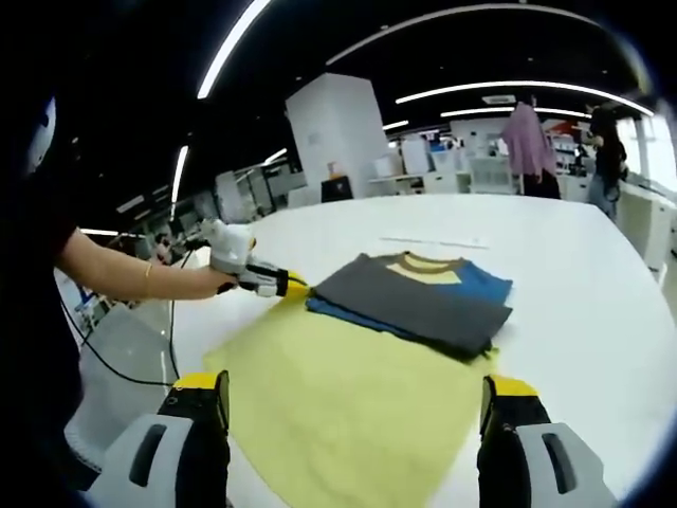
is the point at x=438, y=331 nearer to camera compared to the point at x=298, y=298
Yes
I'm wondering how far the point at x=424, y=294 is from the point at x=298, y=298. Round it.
As the crow flies, the point at x=298, y=298 to the point at x=424, y=294 is 23 cm.
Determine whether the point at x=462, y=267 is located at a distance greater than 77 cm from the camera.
No
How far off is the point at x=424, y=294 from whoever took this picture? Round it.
From where the picture was taken, the point at x=424, y=294 is about 32 cm away.
